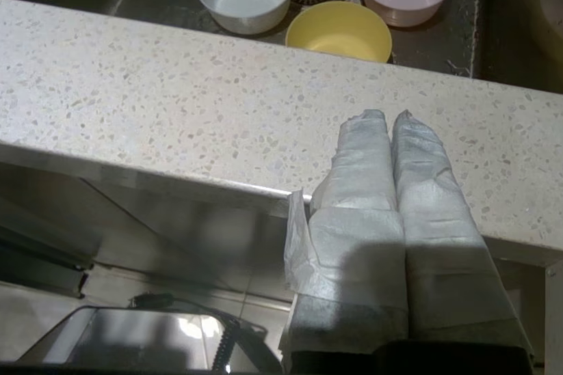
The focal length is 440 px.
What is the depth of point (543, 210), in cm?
23.4
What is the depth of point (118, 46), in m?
0.273
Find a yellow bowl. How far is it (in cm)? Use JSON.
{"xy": [338, 28], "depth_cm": 53.5}
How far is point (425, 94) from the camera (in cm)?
26.5
